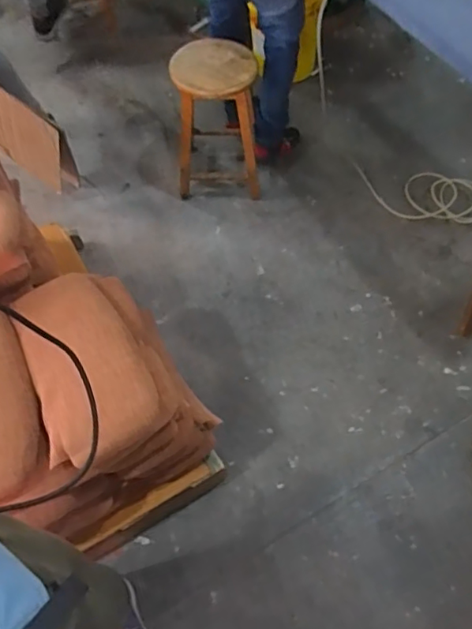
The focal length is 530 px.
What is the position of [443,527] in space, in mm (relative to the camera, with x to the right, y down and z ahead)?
(546, 563, 1326)

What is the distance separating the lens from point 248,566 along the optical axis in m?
1.27

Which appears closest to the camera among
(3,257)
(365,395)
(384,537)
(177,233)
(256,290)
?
(3,257)

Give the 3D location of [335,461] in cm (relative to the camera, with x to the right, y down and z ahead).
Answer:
(27.9, 41.0, 143.6)

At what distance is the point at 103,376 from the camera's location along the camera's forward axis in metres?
1.07

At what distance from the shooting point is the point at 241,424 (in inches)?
58.66

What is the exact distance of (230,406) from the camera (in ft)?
5.06

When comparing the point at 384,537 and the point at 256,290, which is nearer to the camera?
the point at 384,537

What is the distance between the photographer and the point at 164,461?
3.929 feet

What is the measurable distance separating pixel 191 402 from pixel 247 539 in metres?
0.40

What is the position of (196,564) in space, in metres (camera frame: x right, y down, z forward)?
(-0.095, 0.611, 1.278)

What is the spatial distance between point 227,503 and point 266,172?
3.849 ft

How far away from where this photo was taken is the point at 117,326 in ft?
3.96

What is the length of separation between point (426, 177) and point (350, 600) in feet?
4.84

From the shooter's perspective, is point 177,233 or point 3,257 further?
point 177,233

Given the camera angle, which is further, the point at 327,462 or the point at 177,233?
the point at 177,233

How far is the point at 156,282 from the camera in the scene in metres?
1.89

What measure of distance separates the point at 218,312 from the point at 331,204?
624mm

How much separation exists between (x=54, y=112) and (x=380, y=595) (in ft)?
7.13

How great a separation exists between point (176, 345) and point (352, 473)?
65.7cm

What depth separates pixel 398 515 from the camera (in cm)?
134.9

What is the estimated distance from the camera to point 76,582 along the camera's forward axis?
547 mm

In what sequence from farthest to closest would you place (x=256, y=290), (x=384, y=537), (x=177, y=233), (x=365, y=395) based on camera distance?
1. (x=177, y=233)
2. (x=256, y=290)
3. (x=365, y=395)
4. (x=384, y=537)
